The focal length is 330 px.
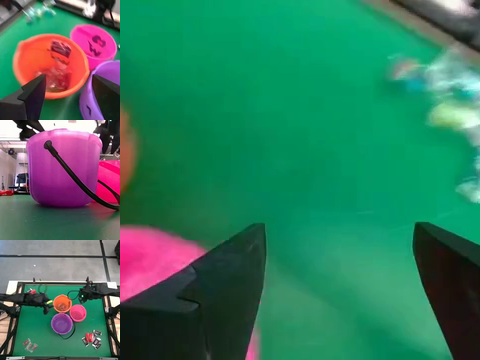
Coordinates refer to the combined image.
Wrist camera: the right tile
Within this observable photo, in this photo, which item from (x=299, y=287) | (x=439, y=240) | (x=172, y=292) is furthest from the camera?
(x=299, y=287)

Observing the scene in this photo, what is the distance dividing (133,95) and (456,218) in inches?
13.37

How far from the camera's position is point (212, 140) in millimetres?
313

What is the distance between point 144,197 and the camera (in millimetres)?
303

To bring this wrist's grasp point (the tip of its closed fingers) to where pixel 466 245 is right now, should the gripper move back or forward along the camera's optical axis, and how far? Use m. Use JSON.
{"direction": "back", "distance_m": 0.024}

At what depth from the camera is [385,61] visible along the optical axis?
1.105 feet

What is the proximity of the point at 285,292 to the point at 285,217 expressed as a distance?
7.1cm

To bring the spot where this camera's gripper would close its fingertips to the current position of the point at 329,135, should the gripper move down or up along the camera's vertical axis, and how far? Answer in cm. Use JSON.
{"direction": "up", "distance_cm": 6.3}

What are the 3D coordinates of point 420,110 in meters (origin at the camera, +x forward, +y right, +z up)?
(0.336, 0.127, 0.073)

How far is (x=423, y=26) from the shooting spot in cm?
34.1

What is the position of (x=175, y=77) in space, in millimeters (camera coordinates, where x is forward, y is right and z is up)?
(315, -118, 98)

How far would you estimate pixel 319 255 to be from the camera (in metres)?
0.313

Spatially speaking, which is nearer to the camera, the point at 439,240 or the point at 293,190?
the point at 439,240

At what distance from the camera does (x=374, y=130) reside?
329 mm

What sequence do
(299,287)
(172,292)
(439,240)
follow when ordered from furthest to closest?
1. (299,287)
2. (439,240)
3. (172,292)

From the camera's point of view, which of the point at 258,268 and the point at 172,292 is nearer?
the point at 172,292

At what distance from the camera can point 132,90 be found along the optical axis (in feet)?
1.016

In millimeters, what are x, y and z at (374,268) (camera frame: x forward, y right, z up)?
(316, 74, -87)

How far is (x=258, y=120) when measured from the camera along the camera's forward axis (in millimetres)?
319

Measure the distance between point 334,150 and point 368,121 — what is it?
0.154ft

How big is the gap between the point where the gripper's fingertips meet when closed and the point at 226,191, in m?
0.219

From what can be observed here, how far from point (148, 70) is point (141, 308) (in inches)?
12.59

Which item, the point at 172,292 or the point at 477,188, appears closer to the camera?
the point at 172,292

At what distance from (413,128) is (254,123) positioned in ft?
0.534

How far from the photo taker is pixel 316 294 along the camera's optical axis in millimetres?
309

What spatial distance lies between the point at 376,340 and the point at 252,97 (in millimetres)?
265

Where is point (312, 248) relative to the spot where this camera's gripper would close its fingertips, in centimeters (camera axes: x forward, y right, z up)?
(20.4, -0.3, -4.7)
